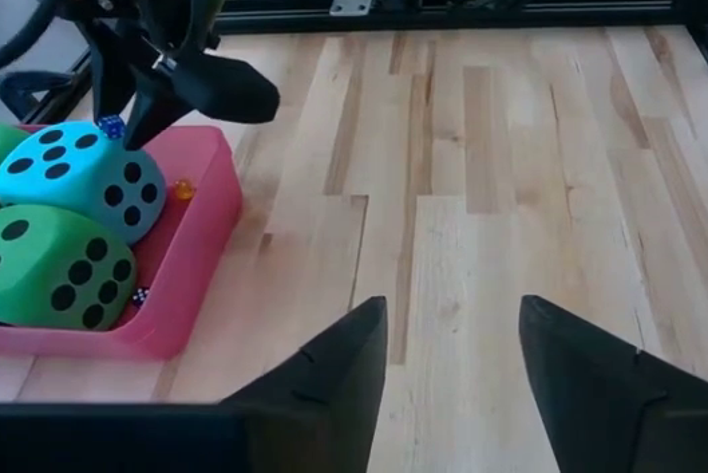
Q: If we only count the gripper's forward direction, how far is the pink tray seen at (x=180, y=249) from the fingertips? Reply in plain English.
A: 17.9 centimeters or so.
Q: Which way, and how far, should the hand shift sideways to be centered on the teal die seen at (x=70, y=170)? Reply in plain English.
A: Should be 26.5 centimeters to the left.
Q: You're trying to reach the pink tray. Move left or right? Reply in plain English.
A: Looks like left.
Q: Where does the green die seen at (x=60, y=267) sit, left or right, with respect to the gripper? Reply in plain English.
A: That's left.
Q: How much farther forward along the approach axis is the green die seen at (x=60, y=267) than the fingertips? Reply in plain English.
A: 15.7 centimeters in the pointing direction.
